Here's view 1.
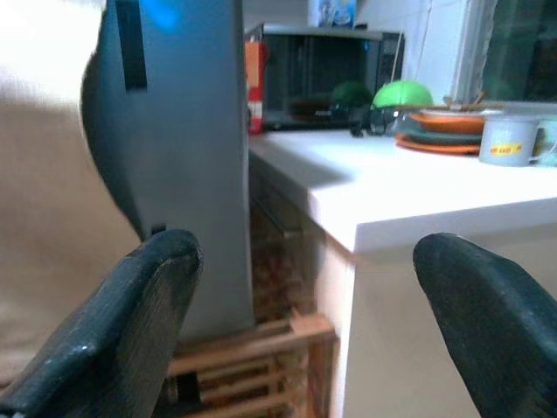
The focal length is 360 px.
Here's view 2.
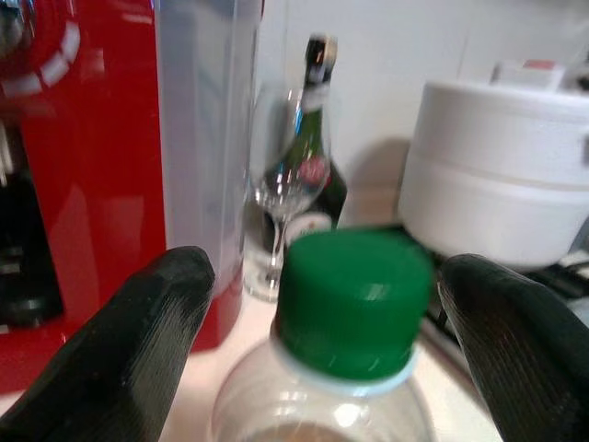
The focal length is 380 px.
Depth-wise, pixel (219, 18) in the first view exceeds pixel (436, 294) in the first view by 8 in.
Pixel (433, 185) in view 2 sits 15 in from the camera.
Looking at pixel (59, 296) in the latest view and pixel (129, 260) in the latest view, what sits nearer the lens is pixel (129, 260) in the latest view.
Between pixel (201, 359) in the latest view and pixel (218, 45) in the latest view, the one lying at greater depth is pixel (201, 359) in the latest view.
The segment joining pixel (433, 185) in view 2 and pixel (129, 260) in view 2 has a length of 11 in.
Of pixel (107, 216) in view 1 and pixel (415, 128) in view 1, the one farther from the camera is pixel (415, 128) in view 1.
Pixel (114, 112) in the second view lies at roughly 7 in from the camera.
